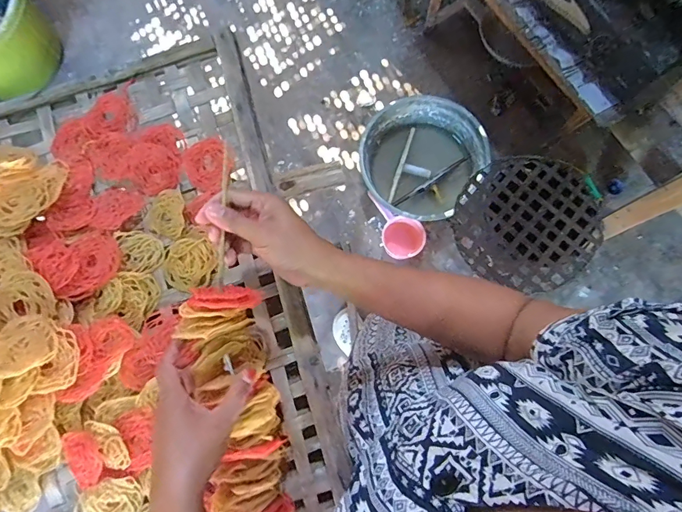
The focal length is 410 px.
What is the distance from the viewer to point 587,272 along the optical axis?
1.30 metres

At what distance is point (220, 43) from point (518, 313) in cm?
51.5

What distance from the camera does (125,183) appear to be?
55.8 centimetres

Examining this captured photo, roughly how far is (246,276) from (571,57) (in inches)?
40.05

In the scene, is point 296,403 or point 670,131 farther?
point 670,131

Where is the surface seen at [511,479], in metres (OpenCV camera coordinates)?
(0.107, 0.140, 0.250)

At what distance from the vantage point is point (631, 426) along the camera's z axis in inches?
8.76

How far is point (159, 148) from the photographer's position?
551mm

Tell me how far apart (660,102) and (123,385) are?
5.441 feet

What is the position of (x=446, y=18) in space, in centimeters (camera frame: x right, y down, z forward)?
(40.7, -90.6, 154.2)

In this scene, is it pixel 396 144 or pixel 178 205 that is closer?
pixel 178 205

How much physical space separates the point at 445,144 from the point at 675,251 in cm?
84.7

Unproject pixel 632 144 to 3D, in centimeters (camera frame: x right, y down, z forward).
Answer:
(76.6, -29.4, 102.3)

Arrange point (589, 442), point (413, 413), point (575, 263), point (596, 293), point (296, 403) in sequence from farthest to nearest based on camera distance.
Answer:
point (596, 293) > point (575, 263) > point (296, 403) > point (413, 413) > point (589, 442)

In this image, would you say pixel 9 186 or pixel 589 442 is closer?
pixel 589 442

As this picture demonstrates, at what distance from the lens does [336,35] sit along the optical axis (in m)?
1.66

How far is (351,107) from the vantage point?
1.58 metres

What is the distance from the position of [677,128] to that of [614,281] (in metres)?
0.57

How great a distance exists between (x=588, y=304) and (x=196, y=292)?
52.95 inches

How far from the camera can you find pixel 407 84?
1.58 meters

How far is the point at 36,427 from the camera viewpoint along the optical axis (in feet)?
1.55

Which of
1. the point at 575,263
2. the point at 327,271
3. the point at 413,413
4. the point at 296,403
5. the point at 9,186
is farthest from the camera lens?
the point at 575,263

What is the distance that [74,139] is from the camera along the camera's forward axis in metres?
0.58
